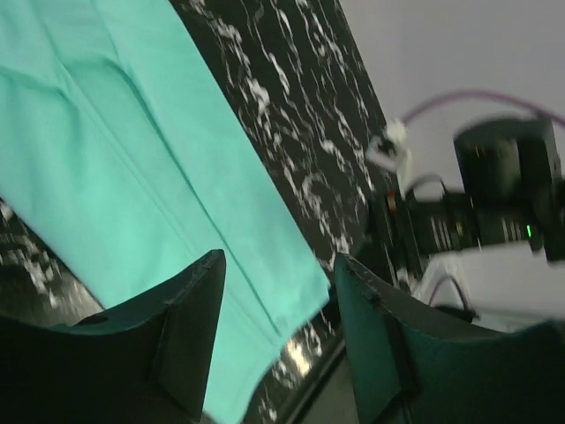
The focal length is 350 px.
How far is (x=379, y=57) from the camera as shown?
0.62m

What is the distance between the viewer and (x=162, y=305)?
8.4 centimetres

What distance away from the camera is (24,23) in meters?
0.27

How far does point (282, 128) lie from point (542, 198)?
30.3 cm

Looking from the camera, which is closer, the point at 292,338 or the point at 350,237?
the point at 292,338

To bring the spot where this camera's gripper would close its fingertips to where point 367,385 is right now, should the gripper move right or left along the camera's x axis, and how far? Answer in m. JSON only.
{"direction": "right", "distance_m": 0.025}

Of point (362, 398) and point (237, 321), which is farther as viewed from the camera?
point (237, 321)

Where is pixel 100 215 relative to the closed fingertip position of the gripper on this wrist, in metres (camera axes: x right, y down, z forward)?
(-0.159, -0.019, 0.151)

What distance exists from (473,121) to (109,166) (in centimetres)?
57.8

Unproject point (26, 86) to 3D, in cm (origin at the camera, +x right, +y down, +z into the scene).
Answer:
(-20.4, -10.2, 26.9)

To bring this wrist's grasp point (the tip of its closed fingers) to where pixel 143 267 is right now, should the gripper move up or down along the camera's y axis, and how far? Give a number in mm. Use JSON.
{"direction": "down", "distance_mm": 29}

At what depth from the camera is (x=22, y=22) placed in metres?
0.27

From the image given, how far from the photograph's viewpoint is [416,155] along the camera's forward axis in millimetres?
694

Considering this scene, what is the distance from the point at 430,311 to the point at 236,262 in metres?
0.33

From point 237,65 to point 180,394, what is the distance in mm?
408

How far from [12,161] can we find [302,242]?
1.077 ft

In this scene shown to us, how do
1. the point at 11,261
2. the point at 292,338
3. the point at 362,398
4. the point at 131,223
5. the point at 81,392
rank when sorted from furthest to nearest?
1. the point at 292,338
2. the point at 131,223
3. the point at 11,261
4. the point at 362,398
5. the point at 81,392

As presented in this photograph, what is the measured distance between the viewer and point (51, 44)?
285mm

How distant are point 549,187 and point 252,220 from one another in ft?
0.96

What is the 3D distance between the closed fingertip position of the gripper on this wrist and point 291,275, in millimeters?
315

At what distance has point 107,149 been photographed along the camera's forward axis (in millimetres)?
309

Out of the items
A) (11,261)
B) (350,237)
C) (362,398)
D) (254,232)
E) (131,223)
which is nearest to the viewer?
(362,398)

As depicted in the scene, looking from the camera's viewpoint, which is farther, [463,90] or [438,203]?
[463,90]

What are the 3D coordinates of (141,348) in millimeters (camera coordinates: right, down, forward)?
(-27, 25, 64)

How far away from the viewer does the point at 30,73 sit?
0.27 metres

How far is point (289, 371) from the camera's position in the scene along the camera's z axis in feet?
1.48

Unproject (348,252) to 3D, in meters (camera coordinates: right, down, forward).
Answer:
(0.102, 0.058, 0.544)
